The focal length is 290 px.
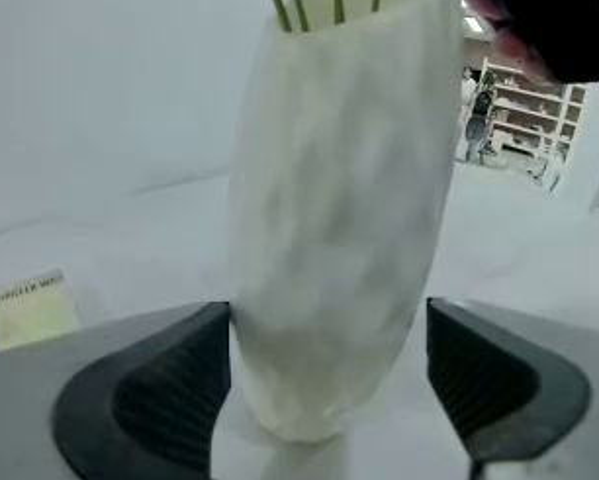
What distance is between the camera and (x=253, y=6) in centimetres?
31.6

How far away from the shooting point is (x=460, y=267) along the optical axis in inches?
10.82

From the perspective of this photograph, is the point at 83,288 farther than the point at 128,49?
No

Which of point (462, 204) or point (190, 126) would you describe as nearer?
point (190, 126)

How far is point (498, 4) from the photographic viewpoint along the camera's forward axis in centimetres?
8.0

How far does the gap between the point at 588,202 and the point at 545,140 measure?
3.154m

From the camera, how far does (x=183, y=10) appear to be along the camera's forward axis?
0.258 m

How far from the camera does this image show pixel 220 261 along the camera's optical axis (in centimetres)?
25.6

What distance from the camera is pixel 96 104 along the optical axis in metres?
0.251

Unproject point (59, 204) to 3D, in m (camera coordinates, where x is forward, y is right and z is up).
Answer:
(0.272, -0.255, 0.022)

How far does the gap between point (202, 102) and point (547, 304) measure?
449 millimetres

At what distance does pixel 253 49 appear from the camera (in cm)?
35.6

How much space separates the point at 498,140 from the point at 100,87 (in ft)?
17.955

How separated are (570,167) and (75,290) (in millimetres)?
2169

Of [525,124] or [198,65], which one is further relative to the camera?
[525,124]

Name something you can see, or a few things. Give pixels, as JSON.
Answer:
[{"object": "white vase", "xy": [335, 222]}]

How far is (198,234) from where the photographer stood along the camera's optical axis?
0.940 ft

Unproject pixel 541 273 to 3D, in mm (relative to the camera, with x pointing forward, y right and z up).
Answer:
(268, 258, -52)
